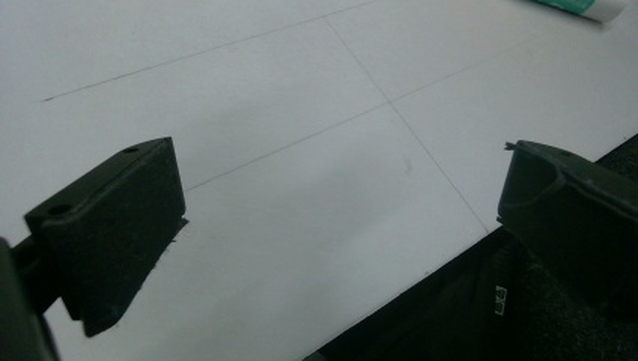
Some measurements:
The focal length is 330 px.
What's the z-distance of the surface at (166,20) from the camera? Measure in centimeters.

23.1 cm

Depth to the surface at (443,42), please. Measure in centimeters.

26.1 cm

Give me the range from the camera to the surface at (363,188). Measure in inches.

7.7 in

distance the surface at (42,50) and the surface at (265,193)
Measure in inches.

6.8 in

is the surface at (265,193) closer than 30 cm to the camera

Yes

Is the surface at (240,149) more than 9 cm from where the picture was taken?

Yes

